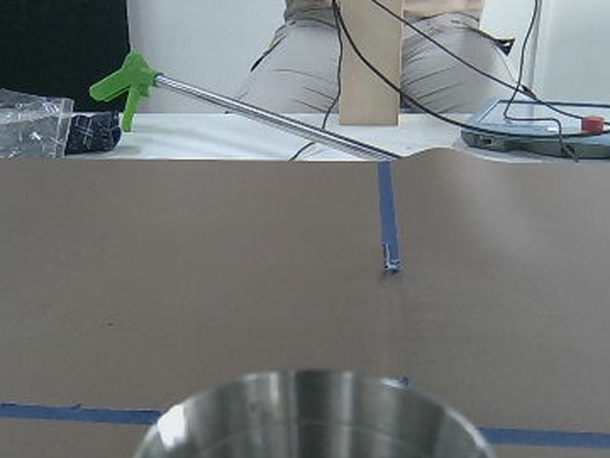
Question: Which is closest to the camera between the spot at pixel (554, 201) and the spot at pixel (329, 53)?
1. the spot at pixel (554, 201) 2. the spot at pixel (329, 53)
Answer: 1

Question: need distance the spot at pixel (38, 389) to the spot at pixel (214, 374)
1. 227 millimetres 2. 133 millimetres 3. 46 millimetres 4. 78 millimetres
Answer: 4

Question: Along the viewing direction, how far away is the spot at pixel (214, 374)?
1. 738 millimetres 2. 351 millimetres
Answer: 2

Question: Which is the more distant of the spot at pixel (38, 389) and the spot at pixel (507, 297)?
1. the spot at pixel (507, 297) 2. the spot at pixel (38, 389)
Answer: 1

Question: Could you estimate how far the spot at pixel (175, 156) is from the camera?
1. 597 millimetres 2. 1121 millimetres
Answer: 2

Question: Quick one: depth of the spot at pixel (270, 63)?
1. 6560 millimetres 2. 1599 millimetres 3. 3239 millimetres
Answer: 2

Question: Can you estimate how far the spot at pixel (507, 297) is from the spot at pixel (554, 201)?
1. 178 millimetres 2. 58 millimetres 3. 102 millimetres
Answer: 1

Question: Length of the straight line joining the spot at pixel (329, 53) and the spot at pixel (270, 63)?
1. 44 millimetres 2. 123 millimetres 3. 73 millimetres
Answer: 2

